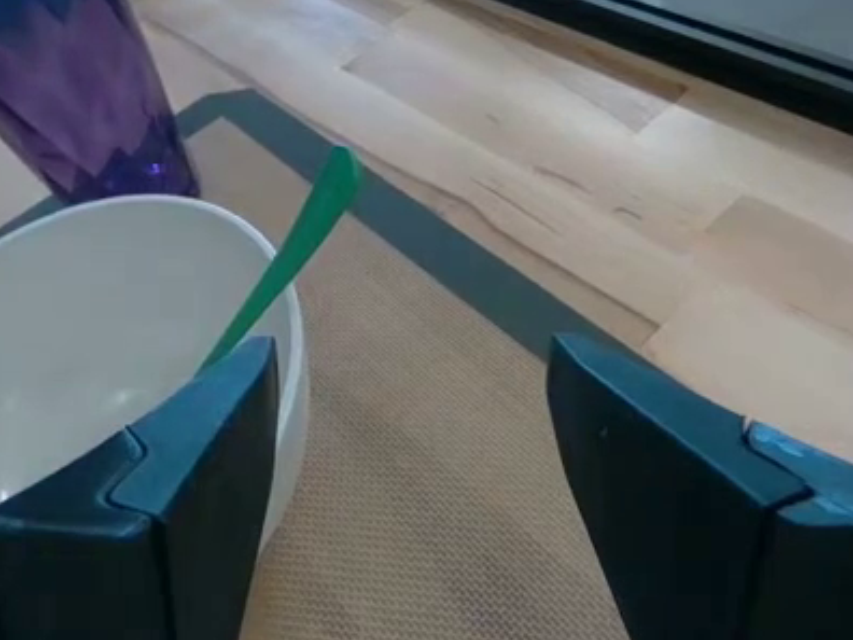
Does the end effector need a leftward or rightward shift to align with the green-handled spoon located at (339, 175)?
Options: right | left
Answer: left
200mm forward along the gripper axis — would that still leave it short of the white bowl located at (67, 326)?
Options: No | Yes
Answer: No
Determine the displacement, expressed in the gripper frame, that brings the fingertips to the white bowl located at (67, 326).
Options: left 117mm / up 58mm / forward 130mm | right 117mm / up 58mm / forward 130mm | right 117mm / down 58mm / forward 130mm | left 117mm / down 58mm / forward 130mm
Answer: left 117mm / down 58mm / forward 130mm
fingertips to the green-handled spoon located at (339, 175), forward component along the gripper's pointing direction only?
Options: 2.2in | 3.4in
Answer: 3.4in
